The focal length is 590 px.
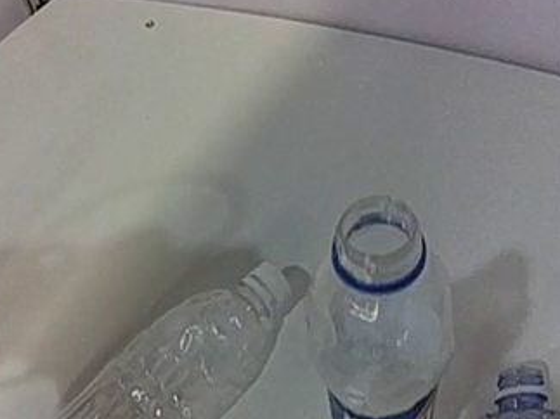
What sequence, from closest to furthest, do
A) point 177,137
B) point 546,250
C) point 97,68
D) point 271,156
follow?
point 546,250
point 271,156
point 177,137
point 97,68

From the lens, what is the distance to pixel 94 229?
0.51m

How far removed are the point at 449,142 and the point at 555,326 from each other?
7.74 inches

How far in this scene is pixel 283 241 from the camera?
1.554 feet

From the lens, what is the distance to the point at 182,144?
0.56m

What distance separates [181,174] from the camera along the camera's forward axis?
1.770 feet

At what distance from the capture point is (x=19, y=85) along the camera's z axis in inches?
27.14

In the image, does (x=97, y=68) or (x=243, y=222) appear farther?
(x=97, y=68)

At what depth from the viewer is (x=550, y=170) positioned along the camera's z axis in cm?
47.3

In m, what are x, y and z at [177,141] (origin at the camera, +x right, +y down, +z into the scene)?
(-0.100, -0.067, 0.571)

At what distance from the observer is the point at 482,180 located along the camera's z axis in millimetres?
480

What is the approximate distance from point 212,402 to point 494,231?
0.25m

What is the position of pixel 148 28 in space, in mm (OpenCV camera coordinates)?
(-169, -231, 720)

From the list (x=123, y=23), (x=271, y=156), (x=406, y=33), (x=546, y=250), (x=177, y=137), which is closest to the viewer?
(x=546, y=250)

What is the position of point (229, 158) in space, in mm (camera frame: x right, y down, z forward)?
(-46, -47, 544)

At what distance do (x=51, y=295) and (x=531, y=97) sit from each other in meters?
0.48

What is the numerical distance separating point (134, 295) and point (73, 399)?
98 millimetres

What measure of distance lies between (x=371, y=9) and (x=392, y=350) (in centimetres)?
49.0

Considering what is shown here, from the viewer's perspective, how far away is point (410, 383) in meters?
0.22

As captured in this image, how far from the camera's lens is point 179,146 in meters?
0.57

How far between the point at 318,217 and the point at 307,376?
0.459 feet

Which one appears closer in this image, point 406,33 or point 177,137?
point 177,137

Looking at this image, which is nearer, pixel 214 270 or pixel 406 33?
pixel 214 270
